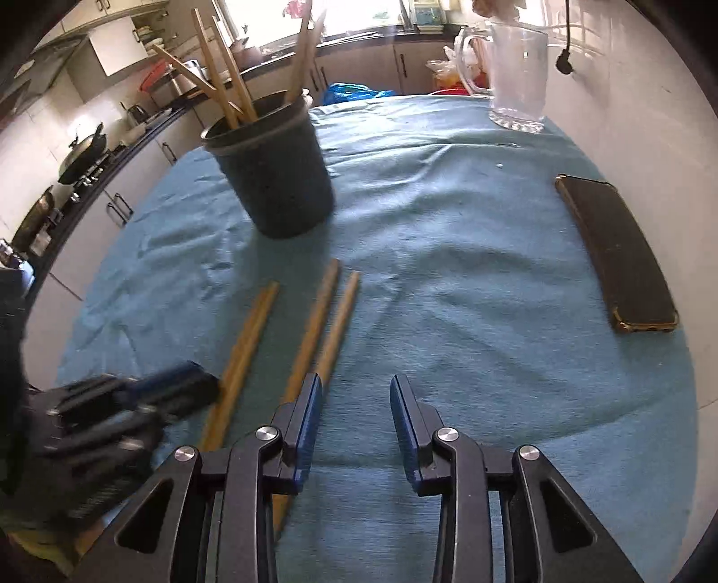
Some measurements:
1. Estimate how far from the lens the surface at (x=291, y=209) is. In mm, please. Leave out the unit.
191
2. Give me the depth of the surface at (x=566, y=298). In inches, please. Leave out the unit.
5.5
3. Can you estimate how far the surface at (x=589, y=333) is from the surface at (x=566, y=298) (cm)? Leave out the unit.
2.8
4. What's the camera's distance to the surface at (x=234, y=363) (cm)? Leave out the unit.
16.4
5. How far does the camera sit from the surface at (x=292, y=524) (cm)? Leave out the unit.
10.9
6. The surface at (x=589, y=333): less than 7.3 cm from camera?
No.
